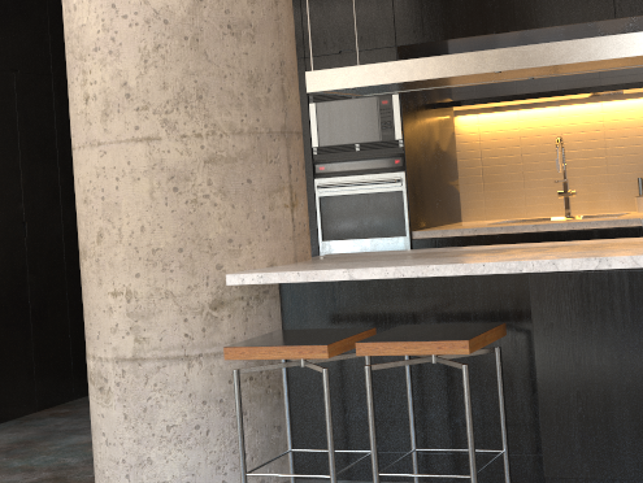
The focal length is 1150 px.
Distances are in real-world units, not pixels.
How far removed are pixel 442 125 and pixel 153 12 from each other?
3.54 meters

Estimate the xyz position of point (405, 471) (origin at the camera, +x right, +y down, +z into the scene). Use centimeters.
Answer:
(37, 98, 502)

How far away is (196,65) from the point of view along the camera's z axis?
16.5ft

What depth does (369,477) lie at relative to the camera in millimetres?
5098

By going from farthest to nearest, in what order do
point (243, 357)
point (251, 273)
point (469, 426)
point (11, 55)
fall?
point (11, 55)
point (251, 273)
point (243, 357)
point (469, 426)

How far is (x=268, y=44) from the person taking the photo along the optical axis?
5.21m

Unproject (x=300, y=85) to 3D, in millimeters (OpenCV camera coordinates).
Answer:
(-142, -1063, 7802)

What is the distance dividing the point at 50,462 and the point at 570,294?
3052mm

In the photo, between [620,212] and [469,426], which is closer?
[469,426]

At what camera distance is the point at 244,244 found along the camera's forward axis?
5.12 m

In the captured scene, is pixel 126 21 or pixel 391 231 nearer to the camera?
pixel 126 21

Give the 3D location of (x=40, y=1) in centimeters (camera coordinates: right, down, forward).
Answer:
(-186, -160, 773)

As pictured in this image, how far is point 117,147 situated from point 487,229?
9.76 ft

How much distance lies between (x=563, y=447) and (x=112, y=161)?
228 cm

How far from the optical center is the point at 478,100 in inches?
310

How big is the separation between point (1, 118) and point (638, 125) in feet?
13.8

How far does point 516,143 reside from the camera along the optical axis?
8195mm

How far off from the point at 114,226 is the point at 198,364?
0.70 meters

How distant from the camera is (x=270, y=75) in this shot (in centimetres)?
522

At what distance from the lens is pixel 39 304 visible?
7.63 metres

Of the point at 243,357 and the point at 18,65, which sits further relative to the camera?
the point at 18,65

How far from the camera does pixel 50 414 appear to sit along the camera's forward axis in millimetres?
7452

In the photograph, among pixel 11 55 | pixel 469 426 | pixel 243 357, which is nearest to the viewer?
pixel 469 426
